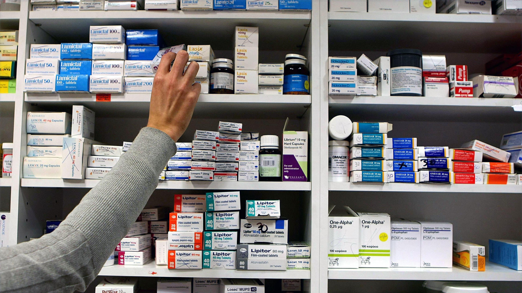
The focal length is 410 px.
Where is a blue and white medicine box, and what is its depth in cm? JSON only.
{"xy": [143, 37], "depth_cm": 96.6}
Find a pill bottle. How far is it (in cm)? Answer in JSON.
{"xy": [406, 72], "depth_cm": 94.0}
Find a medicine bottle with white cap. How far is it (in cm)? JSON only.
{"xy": [270, 159], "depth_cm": 94.1}
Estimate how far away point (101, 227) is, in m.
0.457
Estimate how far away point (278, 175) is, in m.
0.944
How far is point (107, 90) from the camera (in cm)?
93.1
